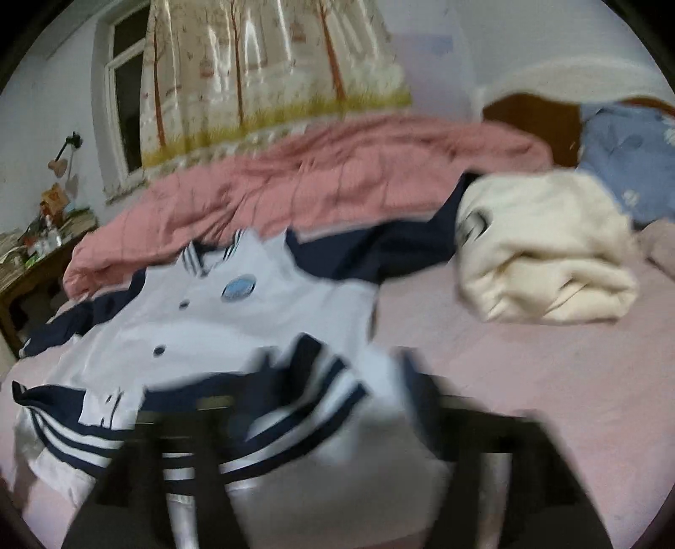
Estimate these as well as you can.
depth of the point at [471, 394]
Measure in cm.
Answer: Approximately 16.4 cm.
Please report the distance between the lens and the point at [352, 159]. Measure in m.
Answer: Approximately 0.584 m.
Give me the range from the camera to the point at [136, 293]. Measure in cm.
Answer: Approximately 44.4 cm.
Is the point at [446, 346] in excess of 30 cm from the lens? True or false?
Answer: False.
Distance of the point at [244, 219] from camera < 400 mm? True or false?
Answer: False.
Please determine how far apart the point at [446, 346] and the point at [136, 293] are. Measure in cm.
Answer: Approximately 58.5 cm.
